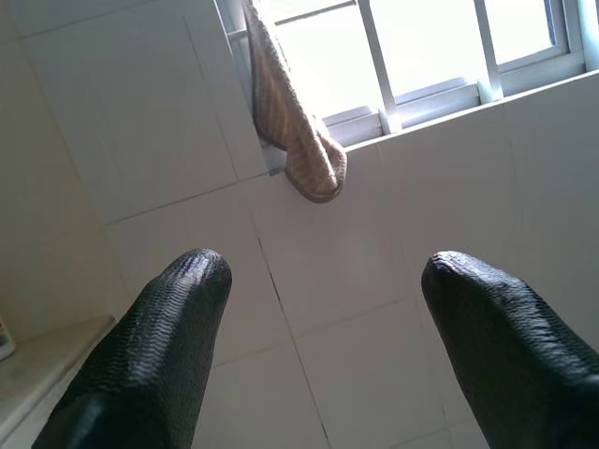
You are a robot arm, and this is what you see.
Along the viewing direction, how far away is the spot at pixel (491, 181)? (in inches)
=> ~21.7 in
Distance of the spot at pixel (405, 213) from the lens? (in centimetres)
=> ~54.0 cm
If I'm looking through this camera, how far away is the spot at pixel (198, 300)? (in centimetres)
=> ~8.0 cm
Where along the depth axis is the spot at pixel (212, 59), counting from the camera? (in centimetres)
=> ~47.3 cm
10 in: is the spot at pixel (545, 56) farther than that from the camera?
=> Yes
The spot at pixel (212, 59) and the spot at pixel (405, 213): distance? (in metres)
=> ~0.327 m
